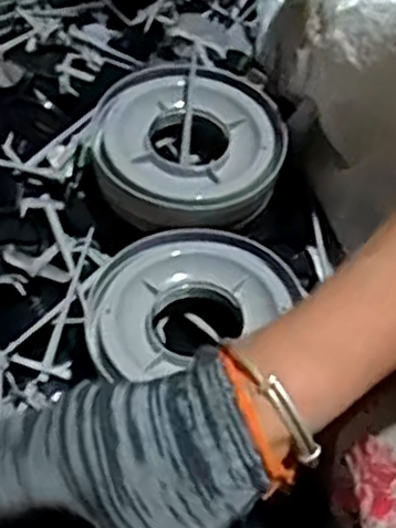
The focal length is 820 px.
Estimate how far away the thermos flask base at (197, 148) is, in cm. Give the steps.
Endpoints: (83, 144), (288, 144)
True size ≈ 17.4 cm
Size in pixels = 288 - 83 = 205 px
Distance from the camera = focal length · true size / size in pixels = 820 · 17.4 / 205 = 69.6 cm
